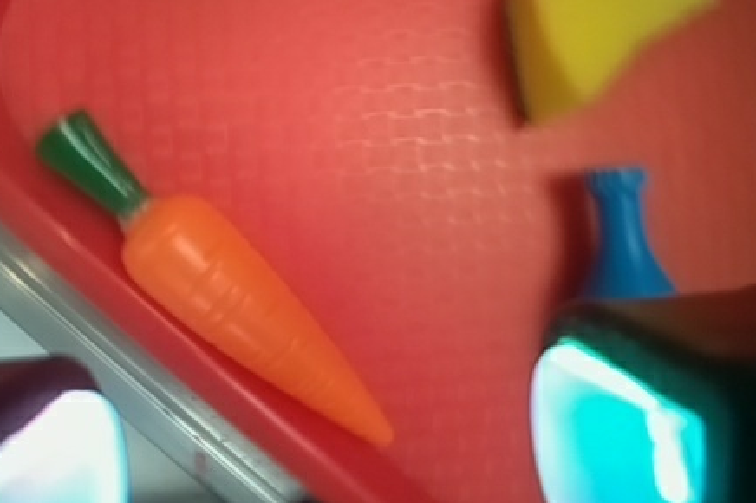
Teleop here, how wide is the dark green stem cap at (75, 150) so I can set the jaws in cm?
Approximately 1.2 cm.
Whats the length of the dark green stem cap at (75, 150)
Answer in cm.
Looks like 2.8 cm.
